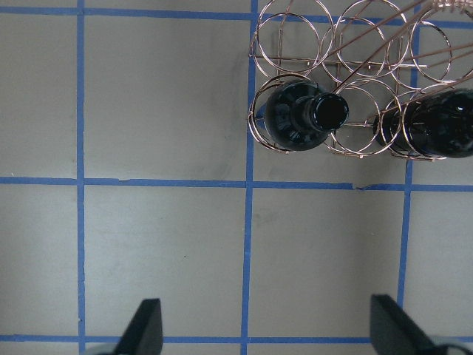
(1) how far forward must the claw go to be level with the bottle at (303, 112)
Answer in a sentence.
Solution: The approach depth from the fingertips to the bottle at (303, 112) is about 12.1 cm.
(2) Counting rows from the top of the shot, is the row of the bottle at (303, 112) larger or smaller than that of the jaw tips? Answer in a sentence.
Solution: The row number is smaller for the bottle at (303, 112).
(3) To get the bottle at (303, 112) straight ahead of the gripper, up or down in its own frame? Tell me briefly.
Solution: Move the gripper up.
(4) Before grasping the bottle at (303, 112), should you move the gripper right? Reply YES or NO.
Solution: YES.
